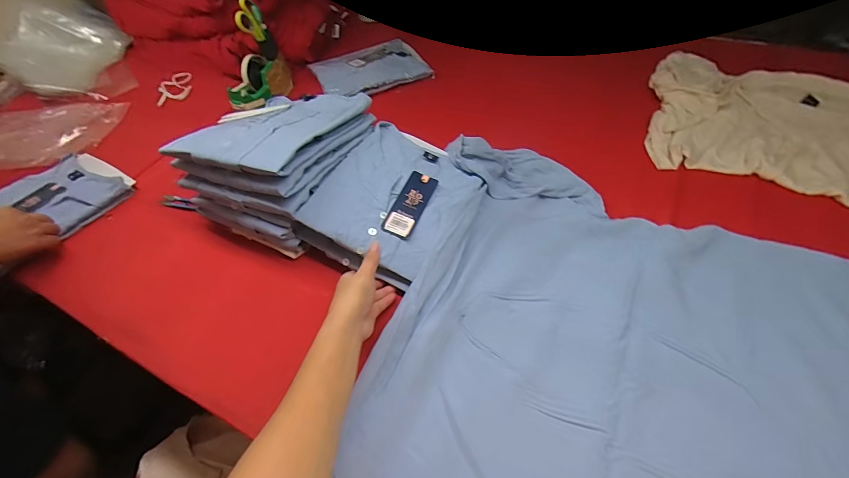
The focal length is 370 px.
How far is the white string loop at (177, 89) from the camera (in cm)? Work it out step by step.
Endpoints: (157, 88), (192, 77)
Real size ≈ 10.0 cm
Apparent size = √((192 − 157)² + (88 − 77)²) = 37 px
Depth = focal length × real size ÷ apparent size = 370 × 10.0 ÷ 37 = 100.0 cm
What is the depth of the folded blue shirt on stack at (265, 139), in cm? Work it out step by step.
Endpoints: (160, 152), (371, 99)
Real size ≈ 35.0 cm
Apparent size = √((371 − 160)² + (152 − 99)²) = 218 px
Depth = focal length × real size ÷ apparent size = 370 × 35.0 ÷ 218 = 59.4 cm
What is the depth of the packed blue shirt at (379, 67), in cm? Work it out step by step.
Endpoints: (320, 86), (421, 58)
Real size ≈ 25.9 cm
Apparent size = √((421 − 320)² + (86 − 58)²) = 105 px
Depth = focal length × real size ÷ apparent size = 370 × 25.9 ÷ 105 = 91.3 cm
